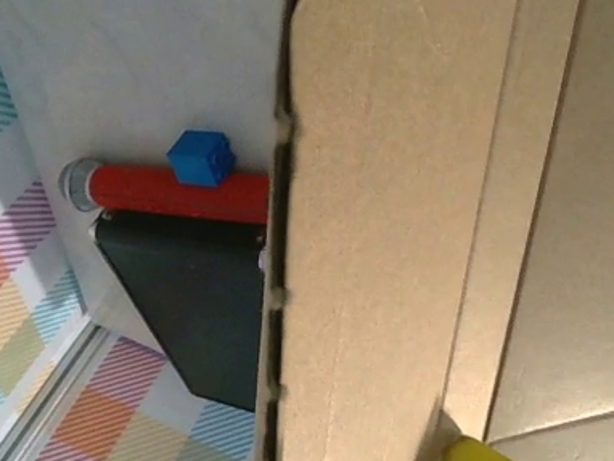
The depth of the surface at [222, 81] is 18.5 inches.
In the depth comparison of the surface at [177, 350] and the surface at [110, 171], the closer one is the surface at [110, 171].
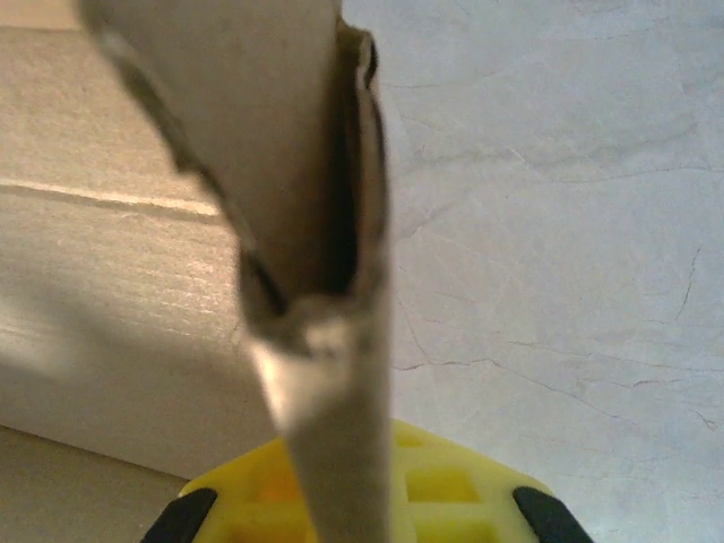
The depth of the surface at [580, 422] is 10.8 inches.
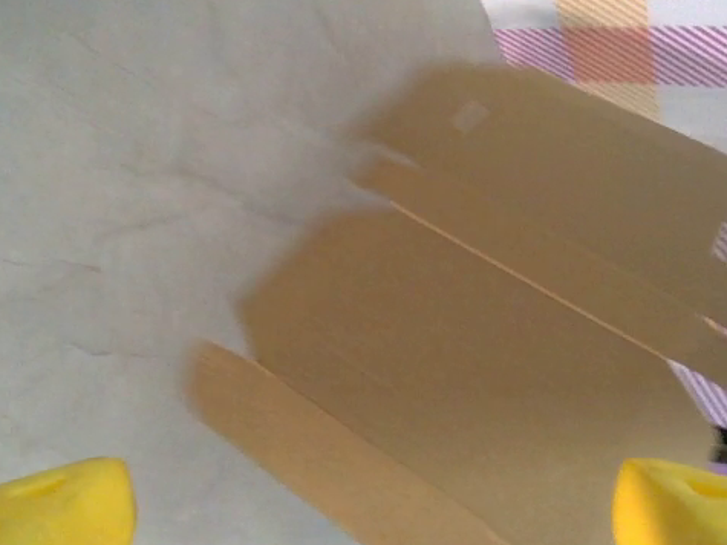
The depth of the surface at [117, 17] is 12.8 inches.
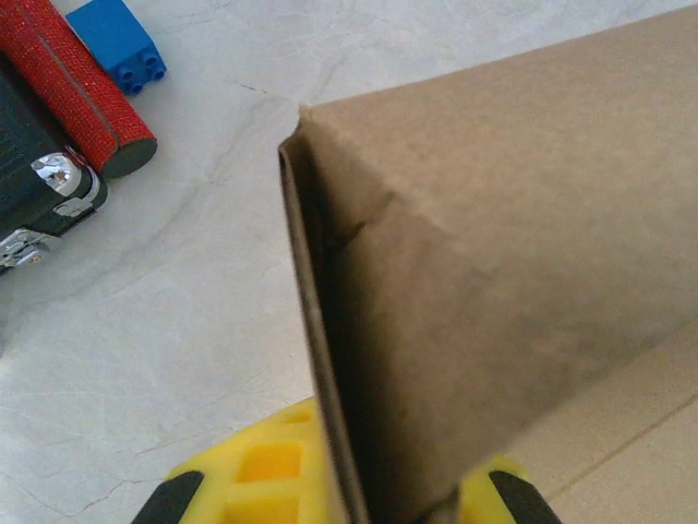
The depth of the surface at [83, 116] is 9.1 inches.
